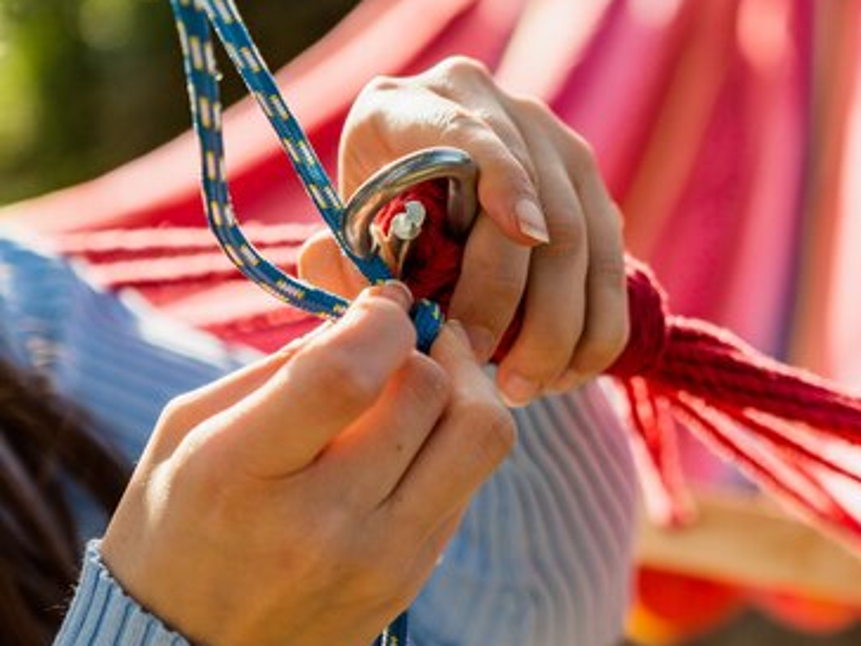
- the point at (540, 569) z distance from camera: 41.9 inches
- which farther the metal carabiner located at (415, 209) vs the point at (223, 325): The point at (223, 325)
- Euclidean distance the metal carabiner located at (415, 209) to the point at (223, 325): 10.5 inches
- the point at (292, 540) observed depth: 28.9 inches
